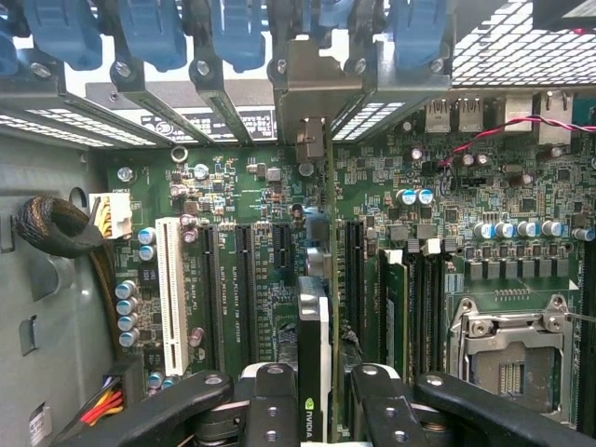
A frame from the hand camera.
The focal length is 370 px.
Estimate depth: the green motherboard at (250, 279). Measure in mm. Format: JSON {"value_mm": 208}
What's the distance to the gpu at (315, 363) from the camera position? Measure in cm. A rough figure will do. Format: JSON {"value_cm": 14}
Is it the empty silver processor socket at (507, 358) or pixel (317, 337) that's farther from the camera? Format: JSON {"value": "empty silver processor socket at (507, 358)"}
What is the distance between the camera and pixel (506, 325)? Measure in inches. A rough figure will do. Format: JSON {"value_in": 8}
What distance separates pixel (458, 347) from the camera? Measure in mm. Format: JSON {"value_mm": 215}
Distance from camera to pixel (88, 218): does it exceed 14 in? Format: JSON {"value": false}
